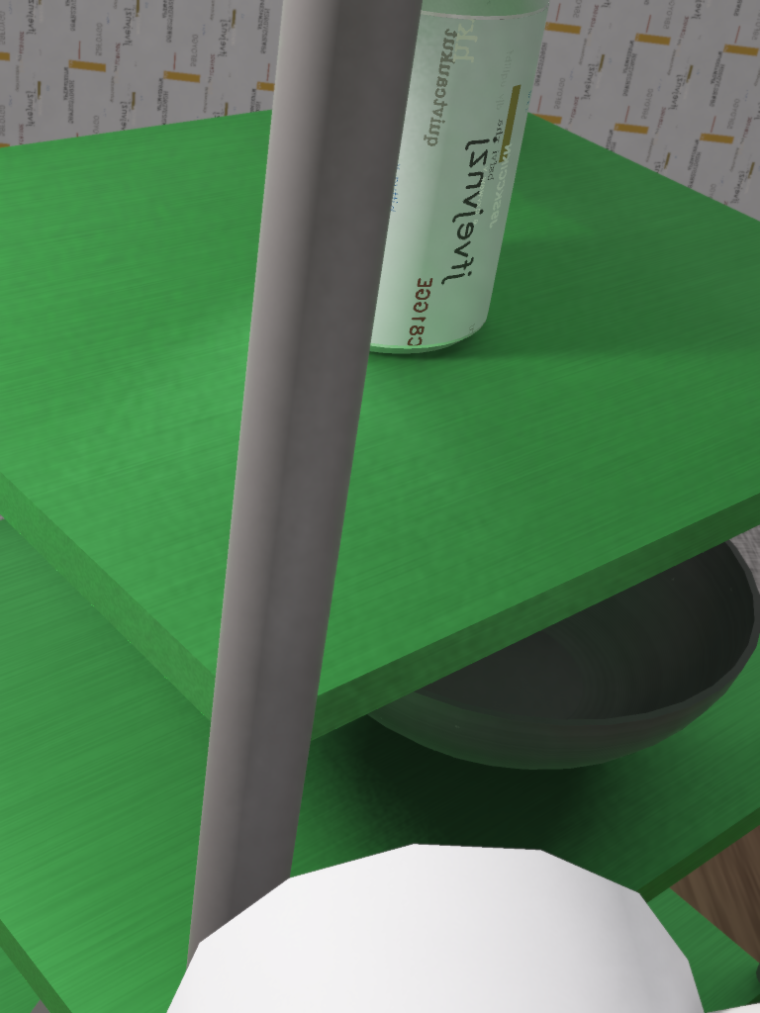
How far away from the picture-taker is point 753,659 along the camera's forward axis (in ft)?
2.089

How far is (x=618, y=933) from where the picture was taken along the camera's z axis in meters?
0.252

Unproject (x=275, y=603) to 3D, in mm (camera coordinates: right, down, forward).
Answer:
(-20, 19, 278)

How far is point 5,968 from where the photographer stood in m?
0.654

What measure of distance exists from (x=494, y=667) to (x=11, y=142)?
2.098m

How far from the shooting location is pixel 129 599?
0.339m

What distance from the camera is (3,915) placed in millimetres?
468

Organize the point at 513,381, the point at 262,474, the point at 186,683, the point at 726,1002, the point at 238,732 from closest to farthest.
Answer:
1. the point at 262,474
2. the point at 238,732
3. the point at 186,683
4. the point at 513,381
5. the point at 726,1002

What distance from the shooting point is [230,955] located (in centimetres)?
25.5

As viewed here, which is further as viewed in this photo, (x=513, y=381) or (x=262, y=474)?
(x=513, y=381)

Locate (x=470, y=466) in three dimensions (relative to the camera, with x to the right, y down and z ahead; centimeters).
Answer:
(2.5, -1.1, 40.7)

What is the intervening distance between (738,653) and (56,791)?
25.5cm

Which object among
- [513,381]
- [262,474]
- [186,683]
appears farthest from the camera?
[513,381]

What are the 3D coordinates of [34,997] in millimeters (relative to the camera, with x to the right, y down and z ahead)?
(-152, 216, 644)

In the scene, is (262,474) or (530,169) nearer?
(262,474)

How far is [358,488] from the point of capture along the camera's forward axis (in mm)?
389

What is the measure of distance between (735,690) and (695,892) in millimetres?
197

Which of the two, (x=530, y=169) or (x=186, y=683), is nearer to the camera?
(x=186, y=683)

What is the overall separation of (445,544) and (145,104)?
2.223 meters

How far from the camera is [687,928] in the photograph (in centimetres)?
73.0

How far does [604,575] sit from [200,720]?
0.744ft

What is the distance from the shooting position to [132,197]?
53.0cm

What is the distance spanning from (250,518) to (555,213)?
34.0 cm
